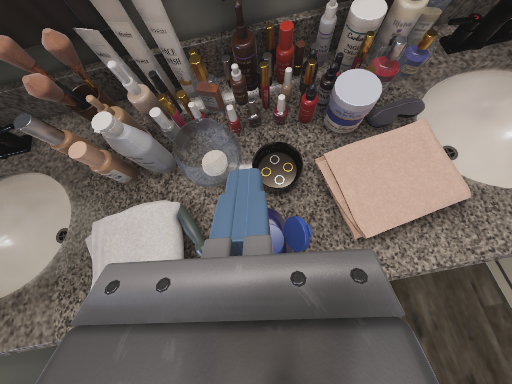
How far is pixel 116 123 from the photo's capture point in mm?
306

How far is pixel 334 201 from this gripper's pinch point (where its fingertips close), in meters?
0.314

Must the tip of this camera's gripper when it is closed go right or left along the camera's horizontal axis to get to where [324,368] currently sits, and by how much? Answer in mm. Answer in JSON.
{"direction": "right", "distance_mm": 20}

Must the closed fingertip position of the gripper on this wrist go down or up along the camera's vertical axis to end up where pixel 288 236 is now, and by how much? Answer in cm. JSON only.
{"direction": "down", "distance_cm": 4.5}

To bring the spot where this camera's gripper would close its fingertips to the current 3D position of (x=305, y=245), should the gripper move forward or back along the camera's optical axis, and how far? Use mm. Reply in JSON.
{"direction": "forward", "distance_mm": 43}

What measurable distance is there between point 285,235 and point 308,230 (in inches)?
1.28

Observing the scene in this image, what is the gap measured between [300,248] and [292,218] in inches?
1.12

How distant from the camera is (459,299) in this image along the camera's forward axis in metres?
1.024

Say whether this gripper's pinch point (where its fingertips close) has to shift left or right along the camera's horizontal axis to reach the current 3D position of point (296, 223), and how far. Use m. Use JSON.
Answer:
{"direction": "right", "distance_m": 0.043}

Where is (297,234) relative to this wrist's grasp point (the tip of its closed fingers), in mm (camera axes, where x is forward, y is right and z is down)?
(50, 44, 40)

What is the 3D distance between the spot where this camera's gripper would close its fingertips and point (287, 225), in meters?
0.081

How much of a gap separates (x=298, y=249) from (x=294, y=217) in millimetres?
30

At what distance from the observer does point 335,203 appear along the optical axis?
0.396 meters

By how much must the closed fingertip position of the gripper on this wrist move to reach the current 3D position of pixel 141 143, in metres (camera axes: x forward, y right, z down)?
(0.208, -0.196, -0.084)

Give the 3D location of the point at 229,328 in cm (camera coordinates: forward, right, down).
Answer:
(5.1, -0.7, 3.6)

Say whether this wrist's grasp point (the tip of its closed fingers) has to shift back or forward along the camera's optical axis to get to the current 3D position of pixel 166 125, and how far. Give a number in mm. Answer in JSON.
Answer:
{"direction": "forward", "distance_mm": 243}

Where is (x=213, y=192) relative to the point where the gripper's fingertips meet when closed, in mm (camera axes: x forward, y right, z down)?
(295, -89, 2)

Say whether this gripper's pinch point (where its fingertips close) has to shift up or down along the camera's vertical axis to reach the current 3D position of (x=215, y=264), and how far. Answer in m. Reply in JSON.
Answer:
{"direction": "down", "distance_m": 0.025}

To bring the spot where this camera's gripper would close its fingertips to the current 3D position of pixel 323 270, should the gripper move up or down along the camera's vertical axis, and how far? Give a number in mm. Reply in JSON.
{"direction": "down", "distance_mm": 25}

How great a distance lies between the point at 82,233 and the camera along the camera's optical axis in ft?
1.407
